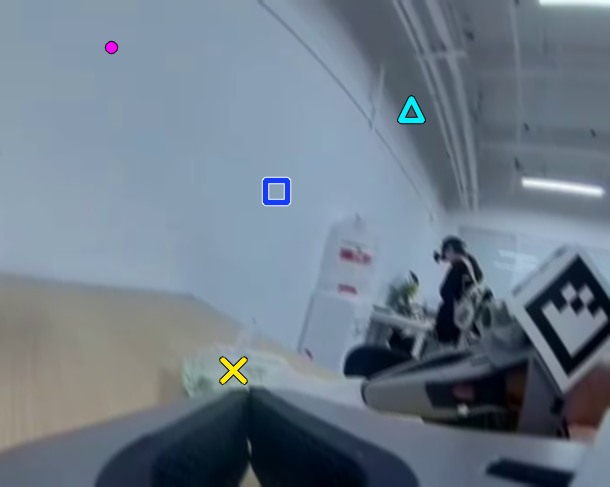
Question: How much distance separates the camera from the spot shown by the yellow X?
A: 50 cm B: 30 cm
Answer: B: 30 cm

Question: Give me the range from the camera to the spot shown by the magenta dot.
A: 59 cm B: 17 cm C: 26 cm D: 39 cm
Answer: A: 59 cm

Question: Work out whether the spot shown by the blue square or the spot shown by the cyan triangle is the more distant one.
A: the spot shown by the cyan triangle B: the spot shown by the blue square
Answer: A: the spot shown by the cyan triangle

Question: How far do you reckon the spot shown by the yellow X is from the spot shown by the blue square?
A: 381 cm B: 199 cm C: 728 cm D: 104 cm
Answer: D: 104 cm

